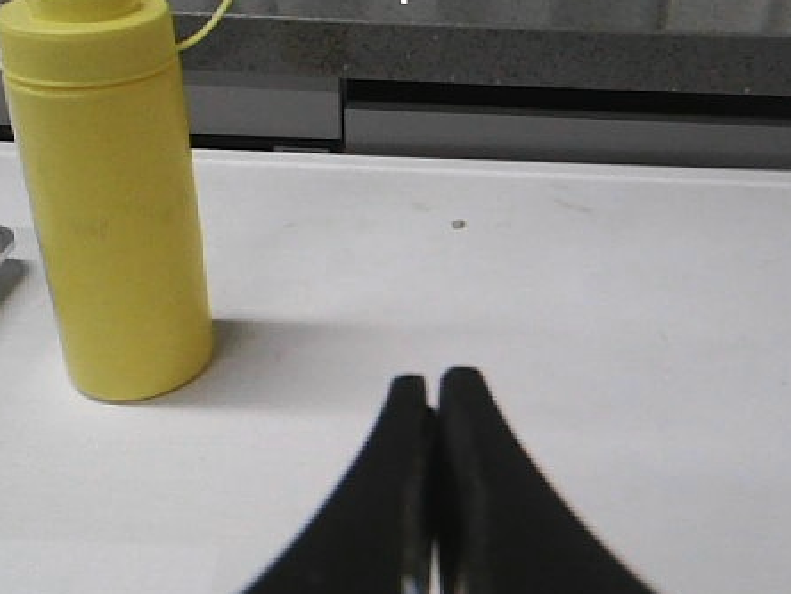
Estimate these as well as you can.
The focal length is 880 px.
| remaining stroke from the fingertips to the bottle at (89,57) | 0.203m. |
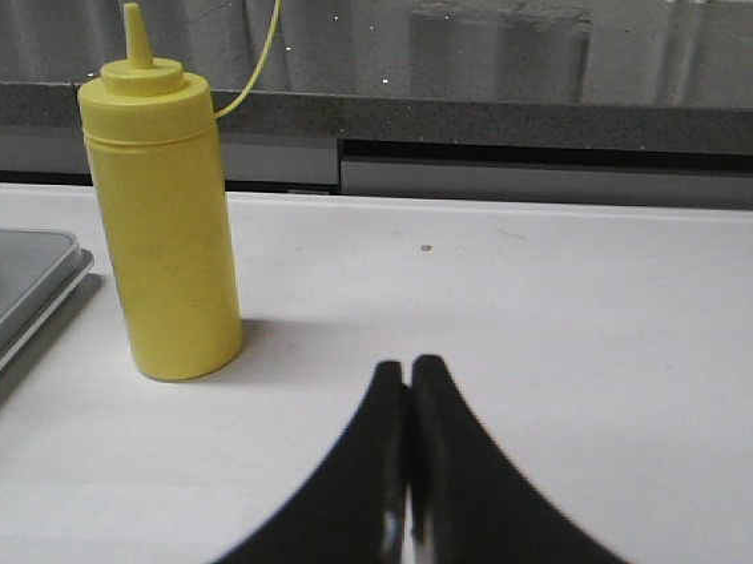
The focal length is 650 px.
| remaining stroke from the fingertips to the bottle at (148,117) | 0.201m. |
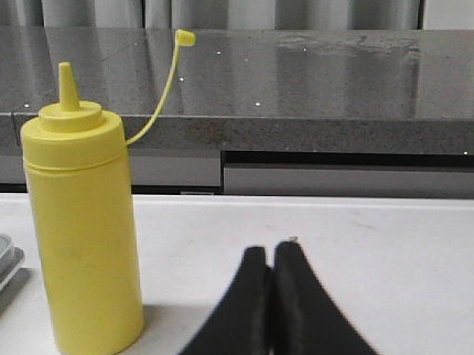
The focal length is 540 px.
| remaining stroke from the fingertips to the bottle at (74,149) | 0.200m. |
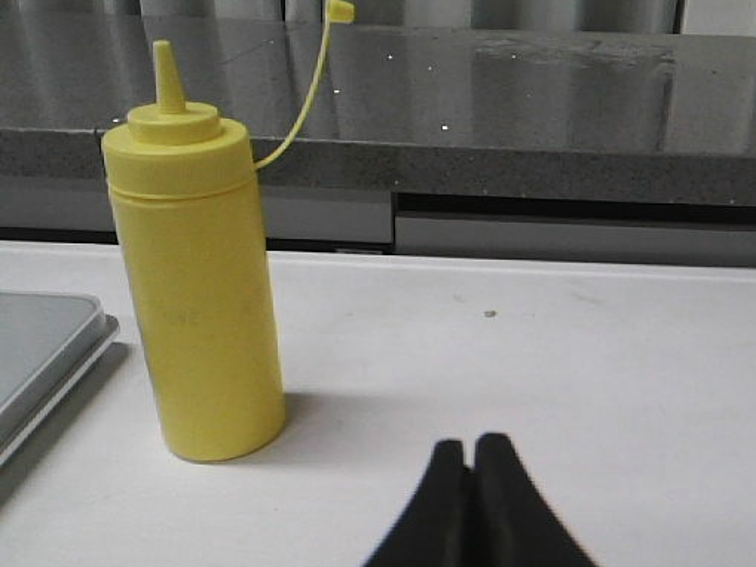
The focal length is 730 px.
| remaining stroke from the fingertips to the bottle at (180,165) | 0.202m. |
